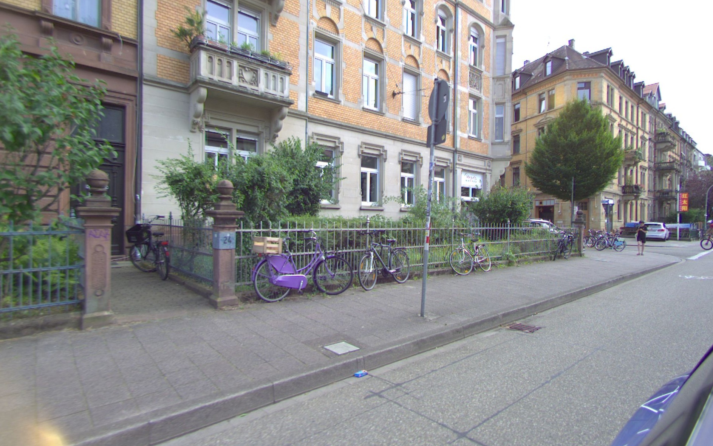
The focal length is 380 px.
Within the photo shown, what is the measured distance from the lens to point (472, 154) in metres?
20.7

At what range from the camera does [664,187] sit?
1963 inches

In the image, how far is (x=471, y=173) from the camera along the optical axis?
69.2ft

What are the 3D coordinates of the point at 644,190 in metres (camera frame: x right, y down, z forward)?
(31.33, -3.40, 41.20)

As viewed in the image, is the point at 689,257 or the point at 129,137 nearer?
the point at 129,137

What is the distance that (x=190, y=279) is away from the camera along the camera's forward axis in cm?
682

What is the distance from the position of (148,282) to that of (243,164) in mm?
2873

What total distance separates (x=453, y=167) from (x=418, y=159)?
8.61 feet

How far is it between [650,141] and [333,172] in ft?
162

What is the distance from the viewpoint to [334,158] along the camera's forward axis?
1497cm

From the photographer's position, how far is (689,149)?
2508 inches

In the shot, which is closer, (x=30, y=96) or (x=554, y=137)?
(x=30, y=96)

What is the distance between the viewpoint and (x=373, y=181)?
57.7 ft

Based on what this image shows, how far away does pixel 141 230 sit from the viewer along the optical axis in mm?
7952

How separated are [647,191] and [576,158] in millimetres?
31705

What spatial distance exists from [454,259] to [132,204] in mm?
8781

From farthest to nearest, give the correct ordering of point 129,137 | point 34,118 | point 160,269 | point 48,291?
point 129,137
point 160,269
point 48,291
point 34,118

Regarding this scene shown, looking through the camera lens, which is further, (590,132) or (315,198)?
(590,132)

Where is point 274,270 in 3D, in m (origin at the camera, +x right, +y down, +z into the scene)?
(-1.32, 0.73, 6.01)

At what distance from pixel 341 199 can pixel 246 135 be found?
4371 mm

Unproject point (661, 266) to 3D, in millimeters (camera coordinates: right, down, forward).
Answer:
(10679, 1470, 13280)

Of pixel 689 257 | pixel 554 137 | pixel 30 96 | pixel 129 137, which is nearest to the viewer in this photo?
pixel 30 96

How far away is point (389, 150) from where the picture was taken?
16659 mm
